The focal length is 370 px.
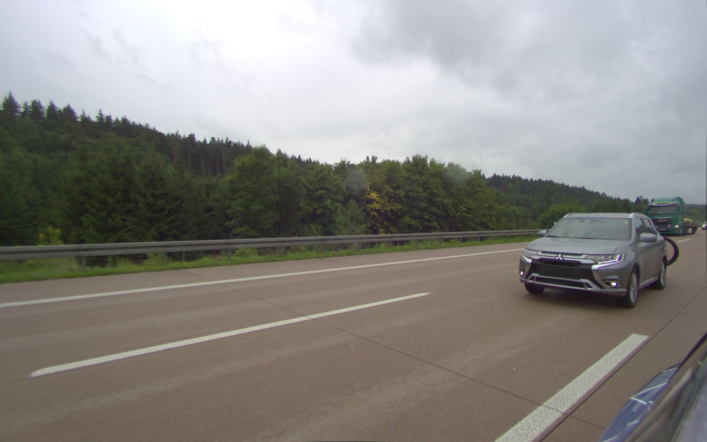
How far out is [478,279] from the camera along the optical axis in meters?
9.04

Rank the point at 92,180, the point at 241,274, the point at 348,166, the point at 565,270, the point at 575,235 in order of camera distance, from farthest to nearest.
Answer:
the point at 348,166 → the point at 92,180 → the point at 241,274 → the point at 575,235 → the point at 565,270

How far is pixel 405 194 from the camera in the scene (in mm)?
59276

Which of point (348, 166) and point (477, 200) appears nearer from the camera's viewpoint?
point (348, 166)

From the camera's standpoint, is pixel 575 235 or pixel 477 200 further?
pixel 477 200

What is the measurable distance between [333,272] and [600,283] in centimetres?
604

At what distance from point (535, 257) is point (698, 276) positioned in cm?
619

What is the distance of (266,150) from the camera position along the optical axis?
44115mm

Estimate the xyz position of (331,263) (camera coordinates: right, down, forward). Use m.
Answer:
(-0.58, 1.47, 11.95)

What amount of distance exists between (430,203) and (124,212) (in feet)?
145

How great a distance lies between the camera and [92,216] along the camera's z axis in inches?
1459

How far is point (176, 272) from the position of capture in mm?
9921

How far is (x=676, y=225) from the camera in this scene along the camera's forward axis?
1403 inches

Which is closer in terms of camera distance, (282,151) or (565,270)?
(565,270)

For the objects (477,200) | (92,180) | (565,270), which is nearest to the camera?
(565,270)

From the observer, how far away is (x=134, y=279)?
8653mm

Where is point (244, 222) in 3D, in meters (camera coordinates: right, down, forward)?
(-12.48, 0.65, 43.62)

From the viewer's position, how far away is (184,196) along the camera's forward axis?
4200 cm

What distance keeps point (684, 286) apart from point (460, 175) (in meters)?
65.8

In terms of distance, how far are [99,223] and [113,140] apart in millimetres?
13319

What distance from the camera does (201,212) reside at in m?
52.8

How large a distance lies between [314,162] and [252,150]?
27.6ft

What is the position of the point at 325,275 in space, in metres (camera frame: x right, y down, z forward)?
(-0.60, 1.47, 9.50)
